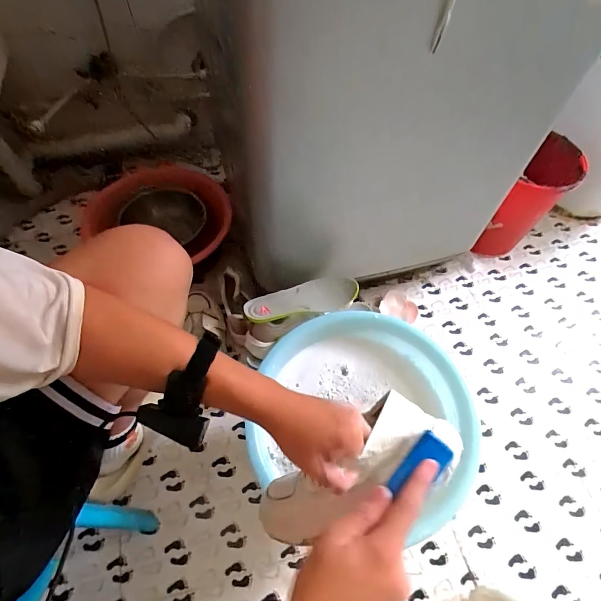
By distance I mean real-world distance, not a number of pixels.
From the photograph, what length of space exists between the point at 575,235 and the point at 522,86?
0.736 meters

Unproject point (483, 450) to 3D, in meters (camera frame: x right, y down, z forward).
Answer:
(0.392, 0.322, 0.790)

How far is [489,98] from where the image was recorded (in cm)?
60.6

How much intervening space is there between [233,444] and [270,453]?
243 millimetres

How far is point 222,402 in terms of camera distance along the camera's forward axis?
0.366 meters

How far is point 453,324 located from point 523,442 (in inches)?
11.92

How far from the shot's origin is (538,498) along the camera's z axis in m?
0.745

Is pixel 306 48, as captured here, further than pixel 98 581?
No

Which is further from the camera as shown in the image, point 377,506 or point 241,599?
point 241,599

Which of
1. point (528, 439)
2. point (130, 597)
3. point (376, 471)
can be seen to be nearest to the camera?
point (376, 471)

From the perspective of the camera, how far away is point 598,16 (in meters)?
0.495

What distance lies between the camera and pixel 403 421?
0.395 m

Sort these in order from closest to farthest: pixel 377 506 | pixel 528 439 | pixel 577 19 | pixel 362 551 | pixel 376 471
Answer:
pixel 362 551 < pixel 377 506 < pixel 376 471 < pixel 577 19 < pixel 528 439

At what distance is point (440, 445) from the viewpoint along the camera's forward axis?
353 millimetres

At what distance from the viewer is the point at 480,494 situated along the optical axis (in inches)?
29.29

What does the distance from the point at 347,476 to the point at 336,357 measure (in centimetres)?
29.1

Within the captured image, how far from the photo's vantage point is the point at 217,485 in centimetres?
73.5

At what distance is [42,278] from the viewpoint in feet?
1.065

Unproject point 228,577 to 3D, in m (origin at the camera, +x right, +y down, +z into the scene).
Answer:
(-0.129, 0.495, 0.659)

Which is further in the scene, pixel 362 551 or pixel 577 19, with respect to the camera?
pixel 577 19

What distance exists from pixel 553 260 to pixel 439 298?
38.5 cm

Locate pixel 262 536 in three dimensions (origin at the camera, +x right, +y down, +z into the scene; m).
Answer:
(-0.071, 0.442, 0.691)

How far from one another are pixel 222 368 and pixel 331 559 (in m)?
0.184
